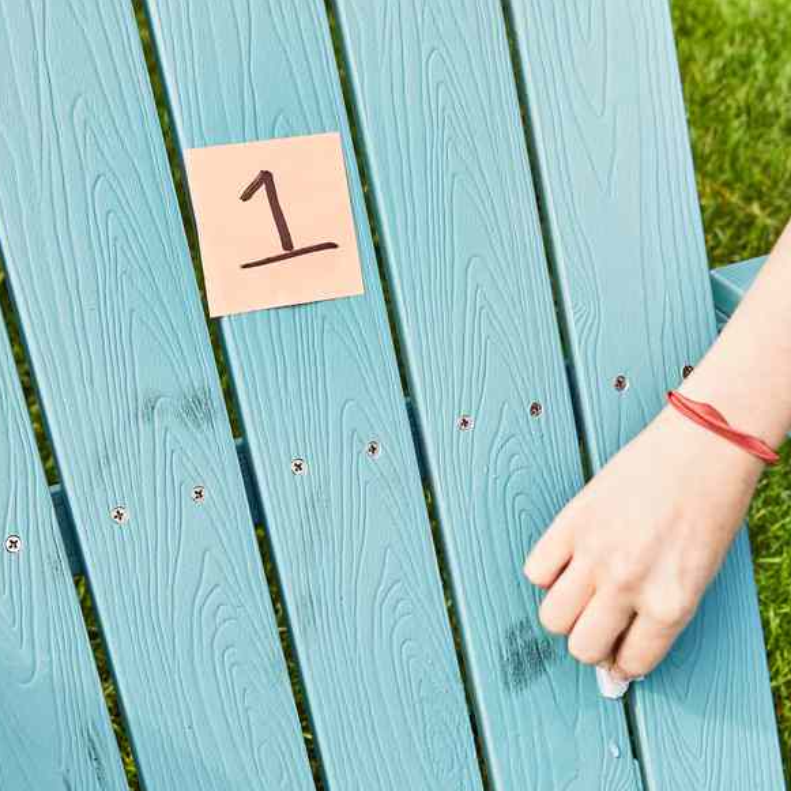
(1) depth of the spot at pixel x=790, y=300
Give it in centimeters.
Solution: Approximately 112.5 centimeters
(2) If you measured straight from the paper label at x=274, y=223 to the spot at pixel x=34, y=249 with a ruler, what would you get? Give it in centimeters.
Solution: Approximately 11.1 centimeters
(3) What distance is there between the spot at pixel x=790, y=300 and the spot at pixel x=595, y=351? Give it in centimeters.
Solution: Approximately 10.9 centimeters
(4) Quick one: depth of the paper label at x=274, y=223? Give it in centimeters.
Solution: Approximately 110.0 centimeters
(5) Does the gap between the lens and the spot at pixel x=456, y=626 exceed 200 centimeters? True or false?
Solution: False
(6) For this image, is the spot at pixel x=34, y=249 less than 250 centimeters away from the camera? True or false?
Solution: True
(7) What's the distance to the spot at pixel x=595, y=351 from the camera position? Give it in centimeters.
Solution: Approximately 118.8 centimeters
